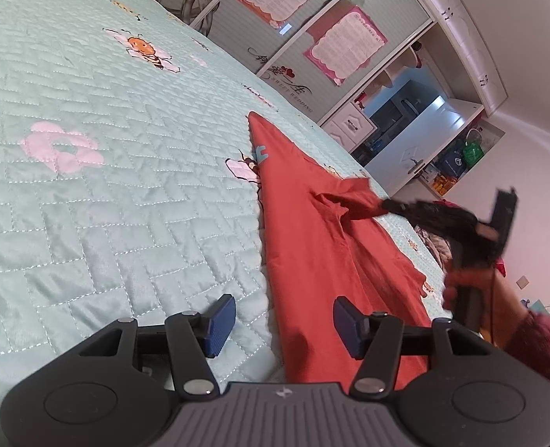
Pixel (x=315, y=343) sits 16 cm from the camera.
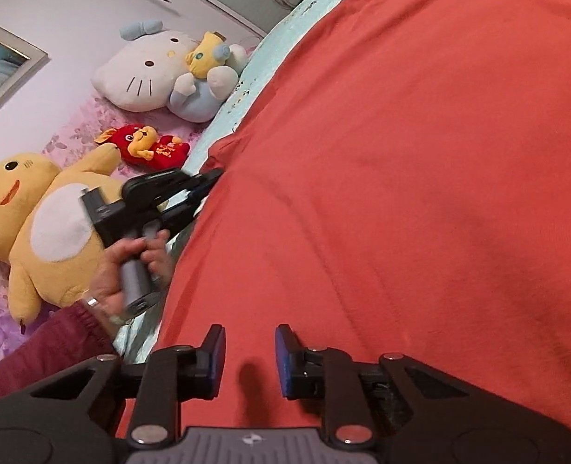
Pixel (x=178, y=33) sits 128 cm from the camera.
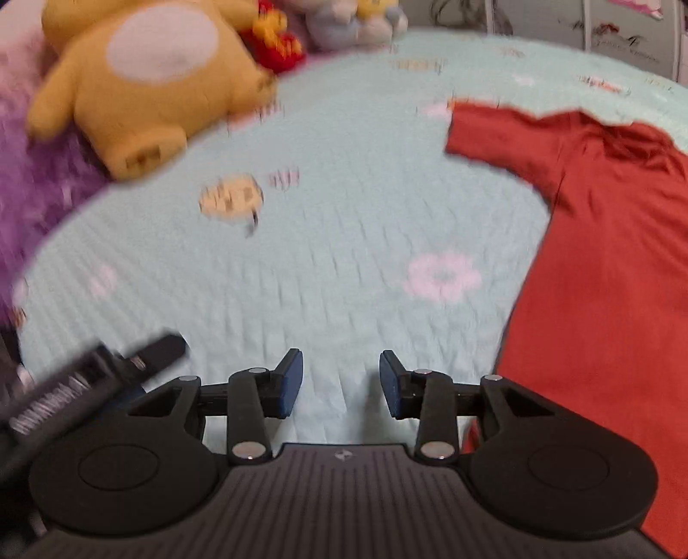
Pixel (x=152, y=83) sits 41 cm from the camera.
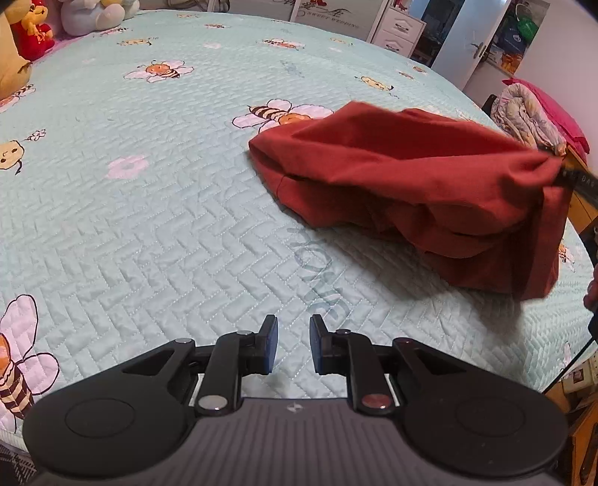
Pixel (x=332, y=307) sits 24 cm from the camera.
